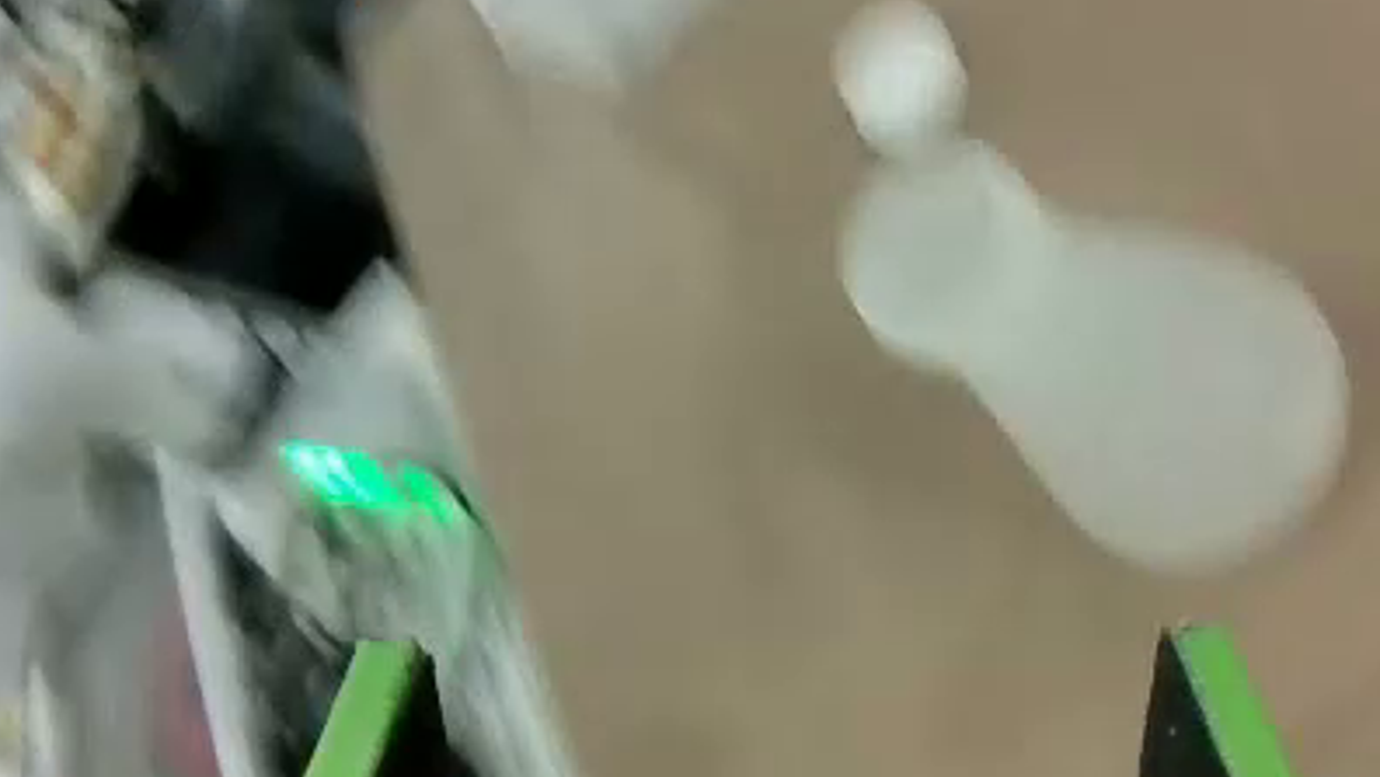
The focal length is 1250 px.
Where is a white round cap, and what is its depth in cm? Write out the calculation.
Location: (904, 81)
Edges: (844, 104), (953, 49)
Size in pixels = √((953 - 844)² + (104 - 49)²) = 122 px
Physical size ≈ 5.4 cm
Distance from the camera = focal length × physical size / size in pixels = 1250 × 5.4 / 122 = 55.3 cm
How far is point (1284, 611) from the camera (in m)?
0.356
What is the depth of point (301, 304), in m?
2.300
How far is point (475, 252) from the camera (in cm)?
71.0
